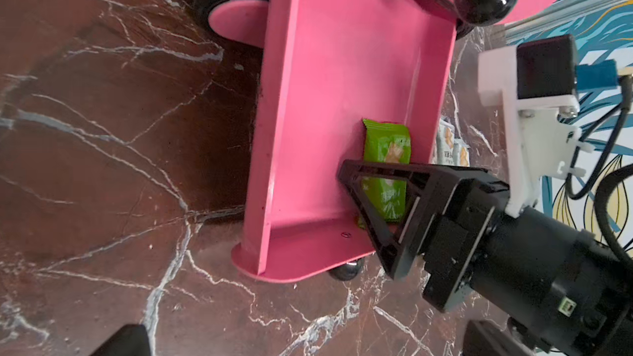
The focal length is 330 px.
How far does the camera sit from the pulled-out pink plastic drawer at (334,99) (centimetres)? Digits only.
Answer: 22.8
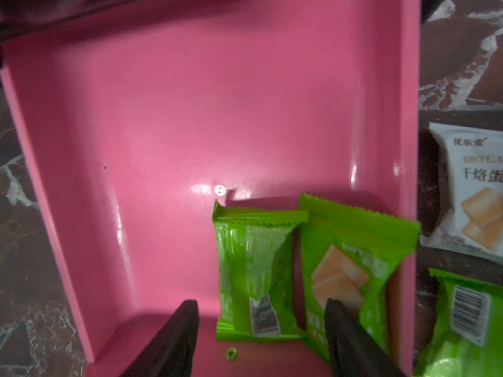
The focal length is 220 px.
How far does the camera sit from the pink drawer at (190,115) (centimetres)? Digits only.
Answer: 11.7
